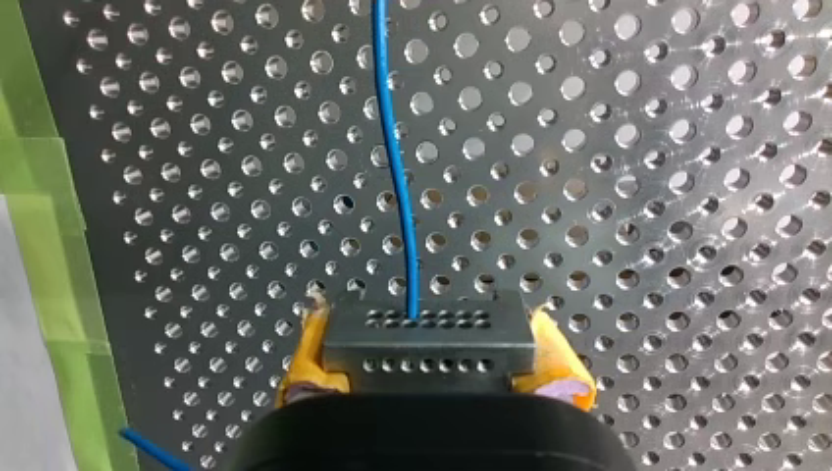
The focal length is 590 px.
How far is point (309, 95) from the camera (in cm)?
25.0
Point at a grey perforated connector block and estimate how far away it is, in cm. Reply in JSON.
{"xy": [458, 350], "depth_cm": 11.4}
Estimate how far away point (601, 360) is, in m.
0.266
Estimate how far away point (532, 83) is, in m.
0.232
